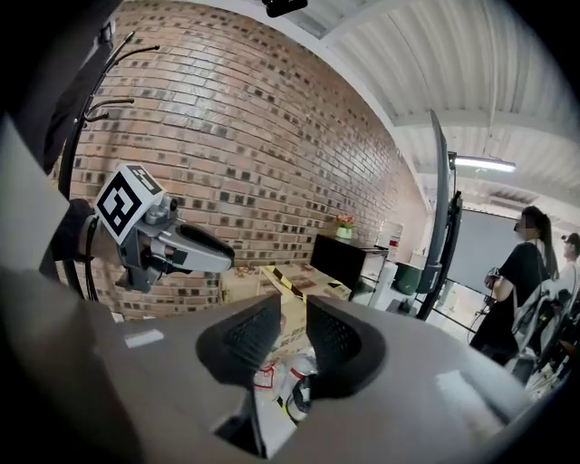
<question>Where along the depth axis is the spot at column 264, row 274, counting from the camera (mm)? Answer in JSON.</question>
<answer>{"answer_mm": 702}</answer>
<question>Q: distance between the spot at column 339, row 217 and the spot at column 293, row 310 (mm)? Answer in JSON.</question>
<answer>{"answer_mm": 784}</answer>
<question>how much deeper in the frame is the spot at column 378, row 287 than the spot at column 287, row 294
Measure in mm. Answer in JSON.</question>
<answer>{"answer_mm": 546}</answer>
